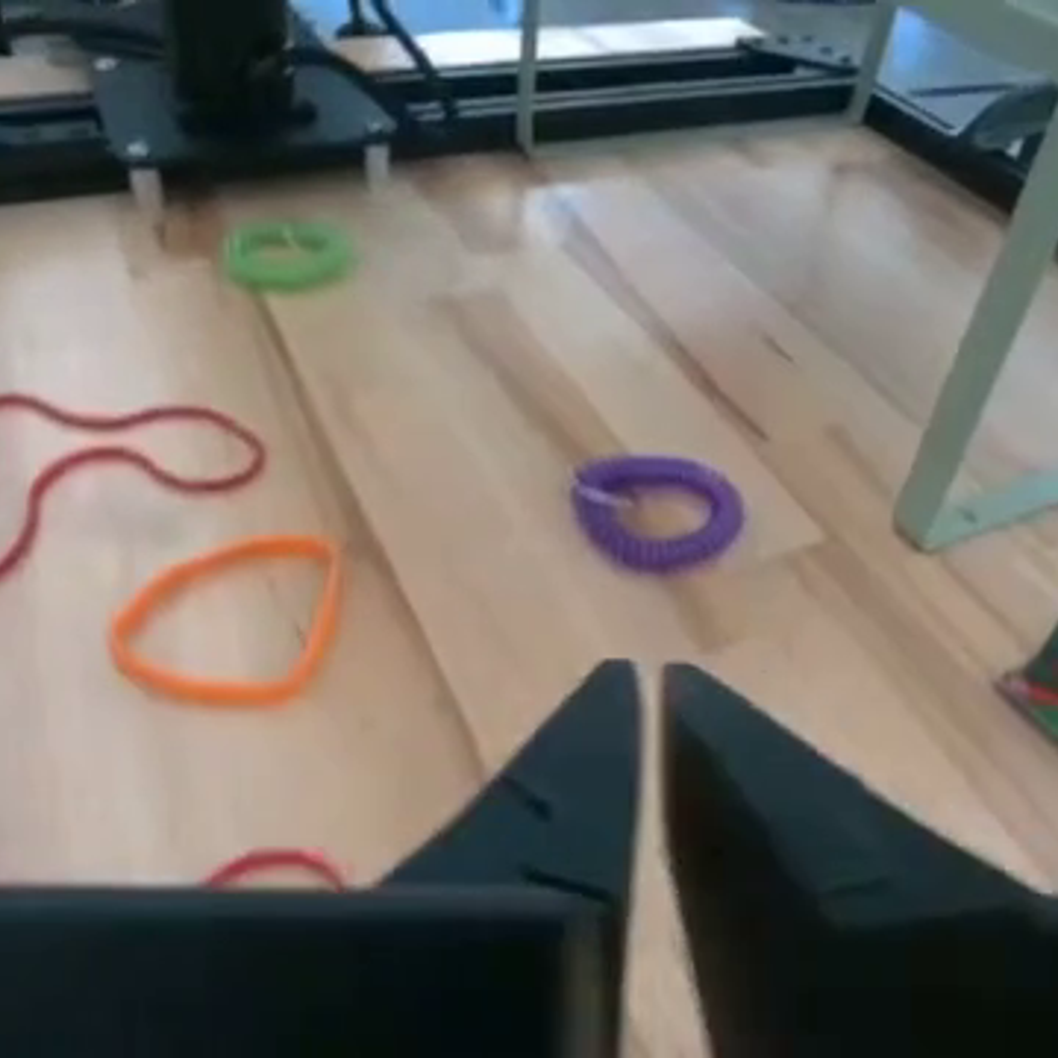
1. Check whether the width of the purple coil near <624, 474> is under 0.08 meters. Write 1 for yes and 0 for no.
1
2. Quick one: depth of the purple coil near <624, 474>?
0.315 meters.
